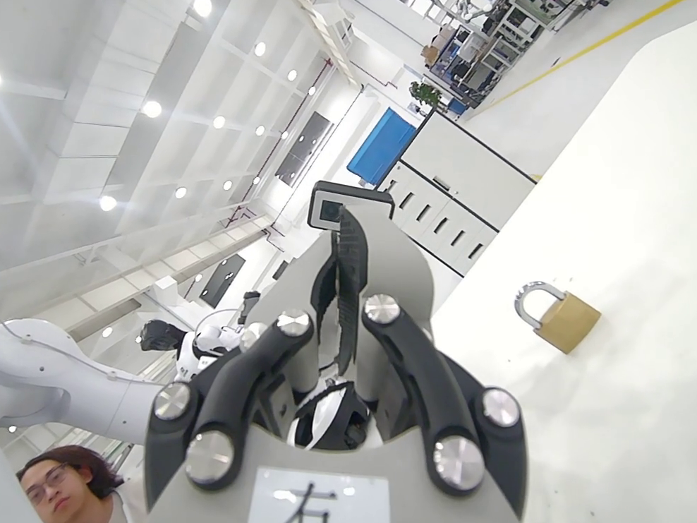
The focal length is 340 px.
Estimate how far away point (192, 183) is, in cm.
536.1
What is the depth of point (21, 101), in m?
2.73
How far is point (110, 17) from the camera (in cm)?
287.9
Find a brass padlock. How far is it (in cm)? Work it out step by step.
Location: (569, 320)
Opposite edges: (538, 334), (566, 293)
Span in the image = sqrt((566 - 538)^2 + (334 - 293)^2) = 50 px
Physical span: about 4.0 cm
Distance from the camera = focal length * physical span / span in the image = 340 * 4.0 / 50 = 27.2 cm
